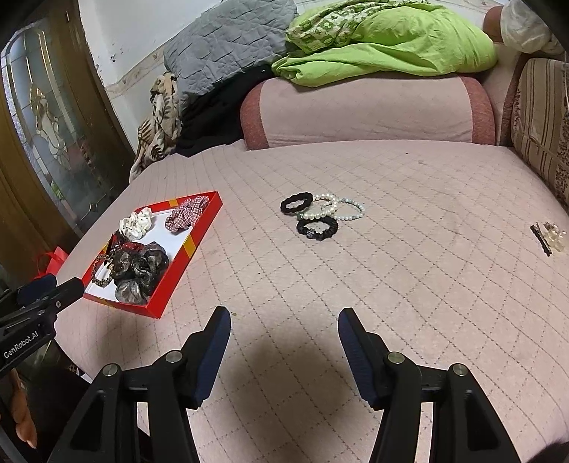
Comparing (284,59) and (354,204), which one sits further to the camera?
(284,59)

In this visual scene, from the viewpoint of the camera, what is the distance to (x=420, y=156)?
0.42 metres

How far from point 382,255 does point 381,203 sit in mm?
110

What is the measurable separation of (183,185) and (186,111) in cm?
41.4

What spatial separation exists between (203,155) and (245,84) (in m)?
0.28

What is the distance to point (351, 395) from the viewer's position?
0.15 m

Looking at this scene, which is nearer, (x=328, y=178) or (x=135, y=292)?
(x=135, y=292)

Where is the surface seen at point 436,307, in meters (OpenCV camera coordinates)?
(0.157, 0.075, 0.190)

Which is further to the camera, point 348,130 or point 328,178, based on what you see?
point 348,130

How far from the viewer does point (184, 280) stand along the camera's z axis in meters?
0.31

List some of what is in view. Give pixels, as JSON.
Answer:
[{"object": "bracelets", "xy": [321, 211]}]

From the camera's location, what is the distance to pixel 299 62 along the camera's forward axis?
533 millimetres

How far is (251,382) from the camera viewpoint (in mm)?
180

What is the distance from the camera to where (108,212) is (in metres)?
0.68

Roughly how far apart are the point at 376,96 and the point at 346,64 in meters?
0.12

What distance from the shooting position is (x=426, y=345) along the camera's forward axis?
16.6cm

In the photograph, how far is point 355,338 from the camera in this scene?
0.279 ft

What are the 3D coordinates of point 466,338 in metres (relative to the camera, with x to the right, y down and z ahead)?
(0.176, 0.098, 0.153)
